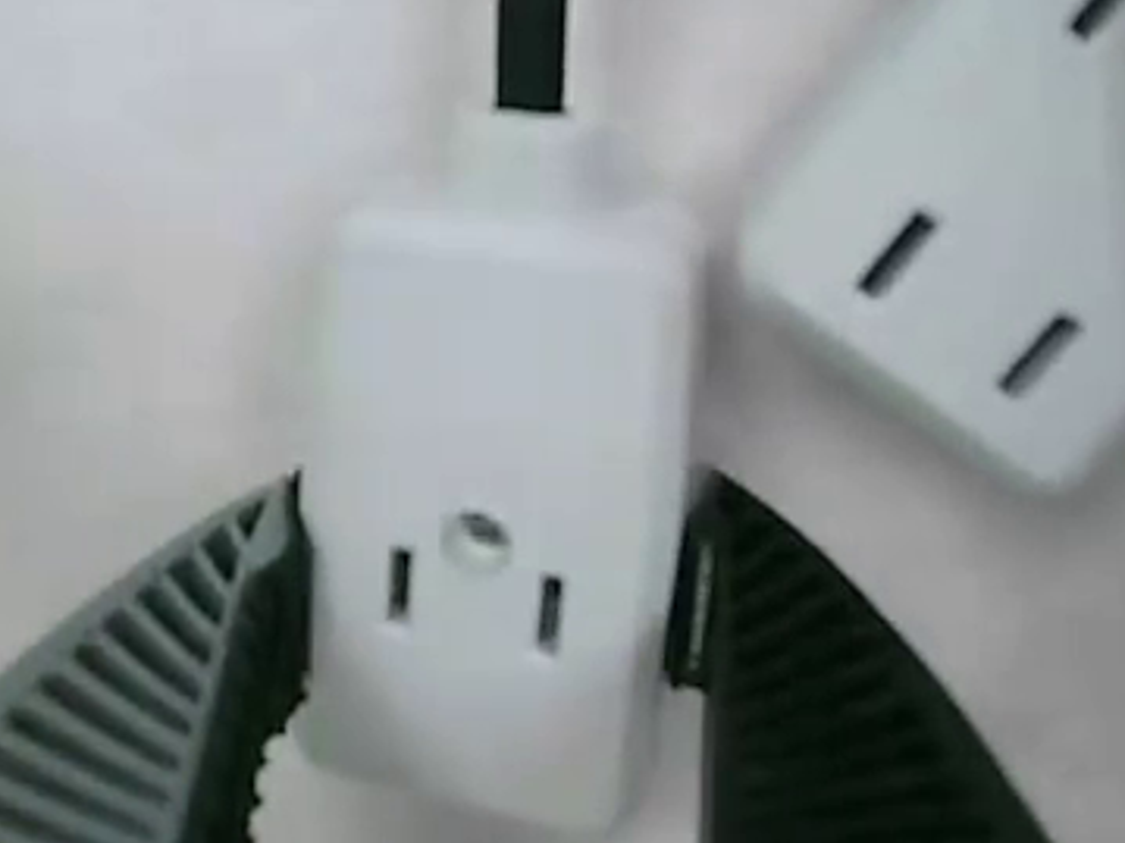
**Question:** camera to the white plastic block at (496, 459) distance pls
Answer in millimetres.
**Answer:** The white plastic block at (496, 459) sits about 104 millimetres away.

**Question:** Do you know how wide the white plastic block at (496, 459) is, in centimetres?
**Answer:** Something like 2.8 centimetres.

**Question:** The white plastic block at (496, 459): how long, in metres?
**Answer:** Estimated 0.053 metres.

